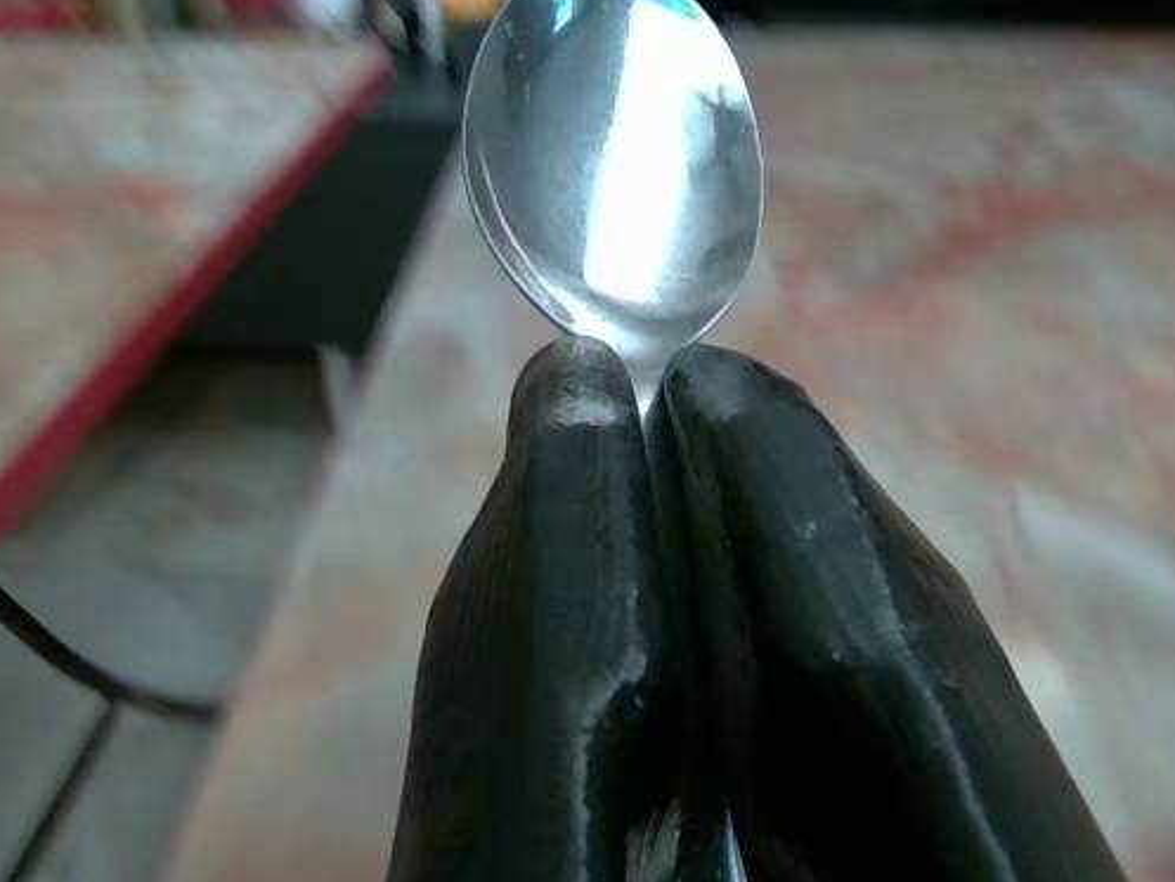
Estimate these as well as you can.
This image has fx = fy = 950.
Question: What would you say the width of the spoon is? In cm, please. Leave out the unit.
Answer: 4.6

